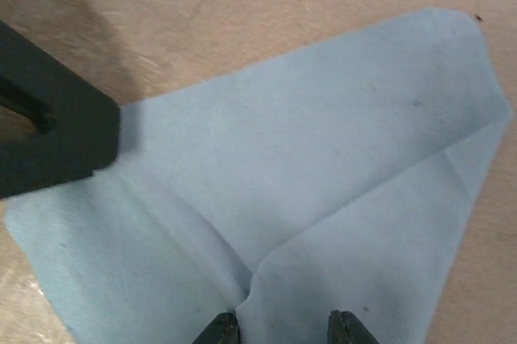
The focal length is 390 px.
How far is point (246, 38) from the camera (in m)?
0.10
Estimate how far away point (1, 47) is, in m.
0.07
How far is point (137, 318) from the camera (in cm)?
9.6
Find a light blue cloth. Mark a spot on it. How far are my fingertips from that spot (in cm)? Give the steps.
Where the fingertips would meet: at (285, 336), depth ≈ 9.6 cm
Light blue cloth: at (301, 185), depth ≈ 9.8 cm
Forward = object depth - fingertip depth = 9.8 - 9.6 = 0.2 cm
Right of the fingertips ≈ 0.4 cm
Down from the fingertips ≈ -3.8 cm
Straight-line distance = sqrt(forward^2 + right^2 + down^2) = sqrt(0.2^2 + 0.4^2 + (-3.8)^2) = 3.8 cm
